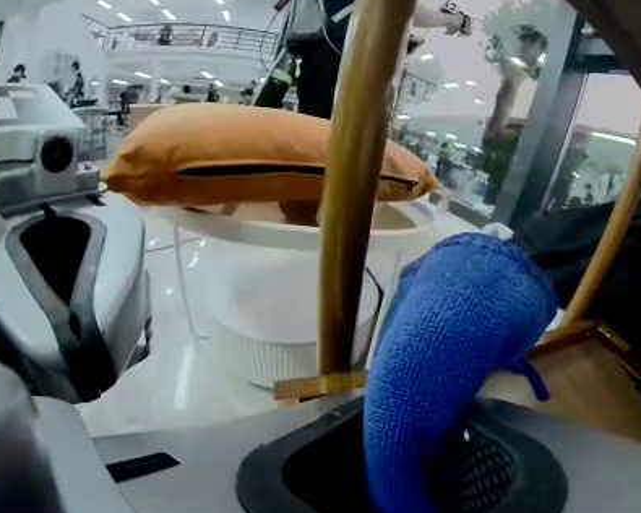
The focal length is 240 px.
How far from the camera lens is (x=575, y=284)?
179 mm

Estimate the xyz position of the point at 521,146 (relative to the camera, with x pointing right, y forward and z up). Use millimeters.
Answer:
(533, 504, 326)

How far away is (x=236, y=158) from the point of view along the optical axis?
26.1cm

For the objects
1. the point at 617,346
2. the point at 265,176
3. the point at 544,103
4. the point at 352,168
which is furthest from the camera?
the point at 544,103

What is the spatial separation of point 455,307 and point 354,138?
0.061 metres

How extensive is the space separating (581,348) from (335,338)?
0.223 meters

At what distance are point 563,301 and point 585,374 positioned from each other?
0.405ft

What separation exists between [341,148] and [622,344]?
279 mm

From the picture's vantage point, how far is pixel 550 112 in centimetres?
40.8

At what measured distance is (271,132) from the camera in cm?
29.6

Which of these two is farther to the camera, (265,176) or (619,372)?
(265,176)

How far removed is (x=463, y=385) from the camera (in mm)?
56

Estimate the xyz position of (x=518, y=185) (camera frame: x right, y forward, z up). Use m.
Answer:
(0.528, 0.521, 0.211)

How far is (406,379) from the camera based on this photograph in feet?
0.198

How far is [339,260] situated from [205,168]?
0.214 metres

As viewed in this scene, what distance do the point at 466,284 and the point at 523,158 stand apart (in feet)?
2.380

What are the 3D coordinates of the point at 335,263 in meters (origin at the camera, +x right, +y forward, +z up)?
(0.005, 0.095, -0.003)

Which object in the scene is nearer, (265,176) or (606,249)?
(606,249)

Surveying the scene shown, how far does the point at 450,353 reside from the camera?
0.057 meters

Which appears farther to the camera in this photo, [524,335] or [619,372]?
[619,372]

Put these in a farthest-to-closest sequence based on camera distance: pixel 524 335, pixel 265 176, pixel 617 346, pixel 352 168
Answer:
pixel 265 176
pixel 617 346
pixel 352 168
pixel 524 335

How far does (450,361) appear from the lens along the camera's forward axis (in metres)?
0.057

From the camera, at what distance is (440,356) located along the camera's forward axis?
0.189 feet
